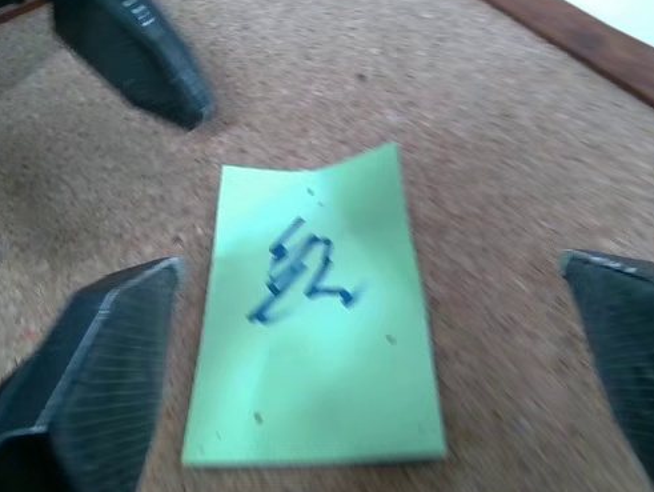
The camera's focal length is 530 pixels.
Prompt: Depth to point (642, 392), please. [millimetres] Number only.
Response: 78

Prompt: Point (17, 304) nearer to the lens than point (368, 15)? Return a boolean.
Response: true

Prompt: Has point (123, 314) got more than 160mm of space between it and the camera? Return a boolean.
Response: false

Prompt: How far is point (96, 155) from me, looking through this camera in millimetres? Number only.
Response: 157

